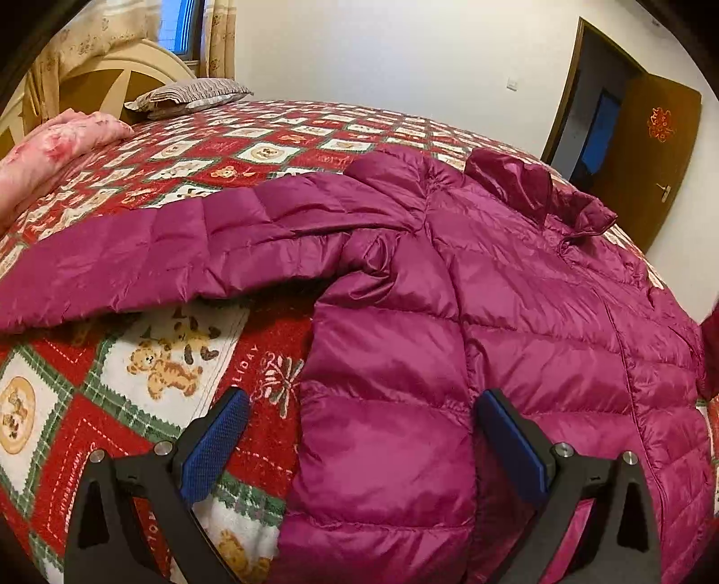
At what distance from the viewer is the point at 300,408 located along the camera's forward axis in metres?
0.11

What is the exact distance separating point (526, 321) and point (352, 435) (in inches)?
4.34

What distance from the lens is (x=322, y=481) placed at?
0.08m

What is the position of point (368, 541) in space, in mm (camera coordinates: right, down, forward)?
(2, 70, 63)

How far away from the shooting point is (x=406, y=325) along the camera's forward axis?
125mm

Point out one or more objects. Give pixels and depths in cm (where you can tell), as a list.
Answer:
- magenta puffer jacket (517, 324): 13.3 cm
- striped pillow (189, 92)
- folded pink blanket (50, 153)

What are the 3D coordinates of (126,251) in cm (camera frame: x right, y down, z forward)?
(-15.5, -3.8, 13.1)

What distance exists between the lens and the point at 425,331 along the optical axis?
123mm

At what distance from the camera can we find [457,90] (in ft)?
4.32

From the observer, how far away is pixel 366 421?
93mm

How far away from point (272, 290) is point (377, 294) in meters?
0.06

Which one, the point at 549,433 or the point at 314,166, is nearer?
the point at 549,433

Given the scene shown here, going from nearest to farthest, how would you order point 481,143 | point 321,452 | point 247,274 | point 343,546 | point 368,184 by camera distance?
point 343,546
point 321,452
point 247,274
point 368,184
point 481,143

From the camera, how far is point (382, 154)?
223mm

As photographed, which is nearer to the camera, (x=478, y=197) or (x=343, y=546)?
(x=343, y=546)

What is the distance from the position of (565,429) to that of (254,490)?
132 mm

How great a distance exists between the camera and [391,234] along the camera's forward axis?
0.16 metres
